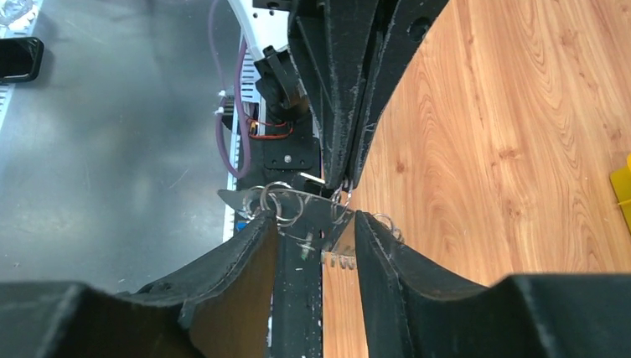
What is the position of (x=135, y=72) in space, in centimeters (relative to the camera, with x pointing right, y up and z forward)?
(-28.3, 16.7, 56.2)

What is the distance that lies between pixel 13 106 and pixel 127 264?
1.026ft

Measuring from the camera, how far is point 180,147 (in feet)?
1.714

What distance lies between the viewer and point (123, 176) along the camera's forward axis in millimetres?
506

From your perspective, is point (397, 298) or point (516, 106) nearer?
point (397, 298)

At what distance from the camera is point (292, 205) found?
0.574 ft

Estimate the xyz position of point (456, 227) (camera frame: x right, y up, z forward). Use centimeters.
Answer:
(19.6, -6.7, 49.7)

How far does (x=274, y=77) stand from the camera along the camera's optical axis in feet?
1.353

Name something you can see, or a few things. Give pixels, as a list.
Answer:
- band (235, 198)

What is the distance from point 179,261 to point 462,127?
1.476 ft

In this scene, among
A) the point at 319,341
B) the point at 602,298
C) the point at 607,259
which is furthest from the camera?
the point at 607,259

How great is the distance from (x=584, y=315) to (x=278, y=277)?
0.454 m

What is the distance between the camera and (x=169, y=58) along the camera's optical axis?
0.573m

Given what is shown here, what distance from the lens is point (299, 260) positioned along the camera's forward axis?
475 millimetres

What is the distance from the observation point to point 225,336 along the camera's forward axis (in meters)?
0.069

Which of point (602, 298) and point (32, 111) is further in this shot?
point (32, 111)

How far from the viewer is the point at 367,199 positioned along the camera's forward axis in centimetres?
50.7

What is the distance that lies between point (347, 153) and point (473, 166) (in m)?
0.432
